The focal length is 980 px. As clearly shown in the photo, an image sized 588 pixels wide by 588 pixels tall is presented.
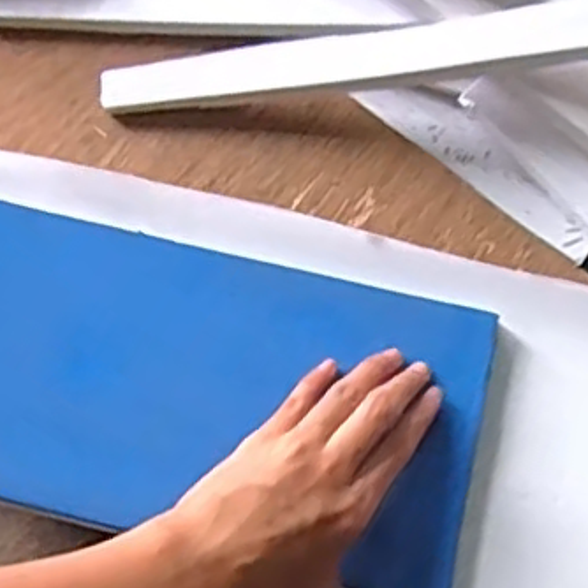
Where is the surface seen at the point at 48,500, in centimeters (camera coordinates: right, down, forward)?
(-12.5, 10.5, 49.2)

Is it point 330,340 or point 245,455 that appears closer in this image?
point 245,455

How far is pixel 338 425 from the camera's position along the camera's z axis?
452mm

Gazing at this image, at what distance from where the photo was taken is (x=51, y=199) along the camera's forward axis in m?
0.528

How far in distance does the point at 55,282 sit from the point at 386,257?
17.6cm

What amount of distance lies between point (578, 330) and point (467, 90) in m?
0.157

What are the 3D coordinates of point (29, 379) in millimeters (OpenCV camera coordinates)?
(-137, 44, 502)

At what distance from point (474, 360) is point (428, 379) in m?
0.029

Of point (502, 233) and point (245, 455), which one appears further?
point (502, 233)

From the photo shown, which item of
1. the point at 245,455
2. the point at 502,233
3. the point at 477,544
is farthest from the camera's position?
the point at 502,233

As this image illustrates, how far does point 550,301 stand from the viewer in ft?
1.685

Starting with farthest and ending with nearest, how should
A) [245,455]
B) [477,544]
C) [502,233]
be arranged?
[502,233], [477,544], [245,455]

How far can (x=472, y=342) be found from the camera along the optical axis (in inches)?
19.99

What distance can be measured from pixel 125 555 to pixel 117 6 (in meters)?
0.339

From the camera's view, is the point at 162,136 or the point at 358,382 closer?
the point at 358,382

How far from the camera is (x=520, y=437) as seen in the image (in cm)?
50.8

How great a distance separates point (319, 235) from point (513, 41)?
0.480 ft

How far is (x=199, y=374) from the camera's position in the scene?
51.7 cm

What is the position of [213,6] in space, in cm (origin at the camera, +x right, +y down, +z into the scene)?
(-4.8, -17.0, 58.3)

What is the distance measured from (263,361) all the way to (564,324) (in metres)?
0.157

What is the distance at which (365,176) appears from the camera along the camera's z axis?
0.561 m

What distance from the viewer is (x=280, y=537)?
42.0 cm

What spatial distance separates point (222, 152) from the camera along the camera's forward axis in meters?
0.564
